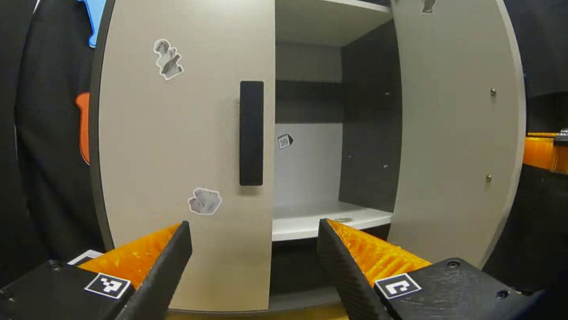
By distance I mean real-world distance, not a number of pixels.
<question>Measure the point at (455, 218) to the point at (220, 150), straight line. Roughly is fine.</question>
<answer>approximately 35 cm</answer>
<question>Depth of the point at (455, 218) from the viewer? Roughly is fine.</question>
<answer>approximately 30 cm</answer>
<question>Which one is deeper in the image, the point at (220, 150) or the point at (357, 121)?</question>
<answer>the point at (357, 121)</answer>
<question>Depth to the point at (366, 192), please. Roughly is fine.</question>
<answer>approximately 59 cm</answer>
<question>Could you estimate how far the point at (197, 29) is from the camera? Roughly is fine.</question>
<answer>approximately 28 cm</answer>
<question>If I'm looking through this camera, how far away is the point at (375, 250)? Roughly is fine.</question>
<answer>approximately 12 cm</answer>
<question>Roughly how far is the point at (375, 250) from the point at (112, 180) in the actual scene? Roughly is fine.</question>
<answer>approximately 33 cm</answer>
